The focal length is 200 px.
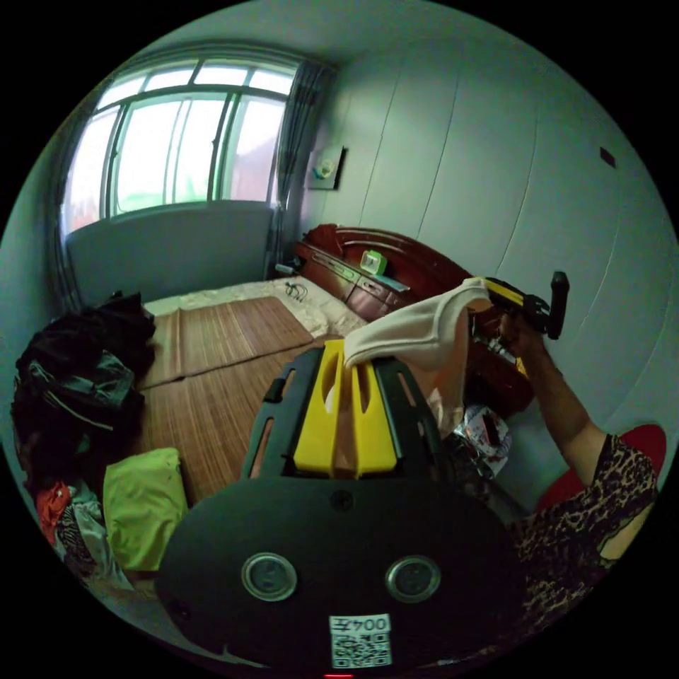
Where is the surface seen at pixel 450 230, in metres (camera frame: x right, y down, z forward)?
(1.336, -1.441, 2.019)

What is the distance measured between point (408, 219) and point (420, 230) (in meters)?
0.231

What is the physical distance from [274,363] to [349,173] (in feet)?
10.336

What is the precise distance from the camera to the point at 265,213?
2.836 meters

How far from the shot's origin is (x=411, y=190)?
2.086 m

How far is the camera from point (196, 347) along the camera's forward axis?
134.0cm

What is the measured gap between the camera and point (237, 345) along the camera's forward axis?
1503mm

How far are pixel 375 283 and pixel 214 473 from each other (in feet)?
8.745

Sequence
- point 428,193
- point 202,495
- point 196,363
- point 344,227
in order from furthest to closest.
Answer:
1. point 344,227
2. point 428,193
3. point 196,363
4. point 202,495

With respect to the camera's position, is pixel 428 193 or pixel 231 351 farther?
pixel 428 193

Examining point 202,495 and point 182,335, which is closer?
point 202,495

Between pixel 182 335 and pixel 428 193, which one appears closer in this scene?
pixel 182 335

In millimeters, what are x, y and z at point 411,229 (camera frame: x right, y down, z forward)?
(921, -1563, 2294)

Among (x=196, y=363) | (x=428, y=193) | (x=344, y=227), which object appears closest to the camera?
(x=196, y=363)

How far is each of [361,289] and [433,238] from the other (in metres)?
1.218

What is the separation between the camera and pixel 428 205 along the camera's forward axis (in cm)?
205.1

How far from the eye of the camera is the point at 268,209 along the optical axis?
111.59 inches

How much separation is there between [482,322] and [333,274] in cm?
225.4

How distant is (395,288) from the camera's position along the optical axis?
2.488m

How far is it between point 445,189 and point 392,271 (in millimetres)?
1359

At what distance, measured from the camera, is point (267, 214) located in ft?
9.424

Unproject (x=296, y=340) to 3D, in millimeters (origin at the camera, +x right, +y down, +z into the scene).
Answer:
(-427, -55, 1763)

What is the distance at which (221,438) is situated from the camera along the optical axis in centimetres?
89.5
